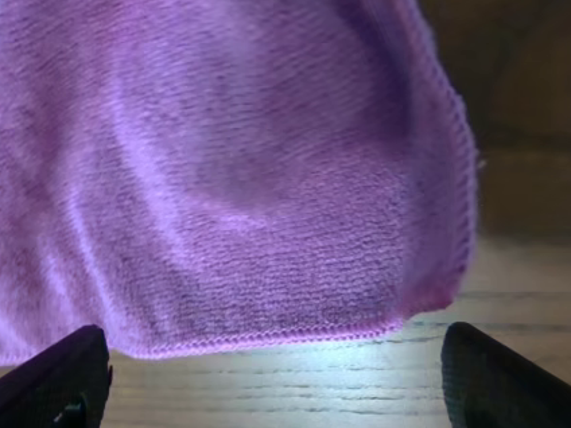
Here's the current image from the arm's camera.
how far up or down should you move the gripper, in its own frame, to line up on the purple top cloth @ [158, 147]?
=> The TCP, moving up or down in the end effector's frame to center on the purple top cloth @ [158, 147], needs to go 29 millimetres up.
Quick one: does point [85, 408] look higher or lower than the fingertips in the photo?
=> Point [85, 408] is lower in the photo.
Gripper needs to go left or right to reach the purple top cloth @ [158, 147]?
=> The purple top cloth @ [158, 147] is positioned to the gripper's left.
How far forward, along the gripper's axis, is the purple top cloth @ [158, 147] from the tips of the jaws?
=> In the pointing direction, the distance still to close between the jaws and the purple top cloth @ [158, 147] is 57 millimetres.
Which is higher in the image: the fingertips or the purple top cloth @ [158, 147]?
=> The purple top cloth @ [158, 147] is higher in the image.
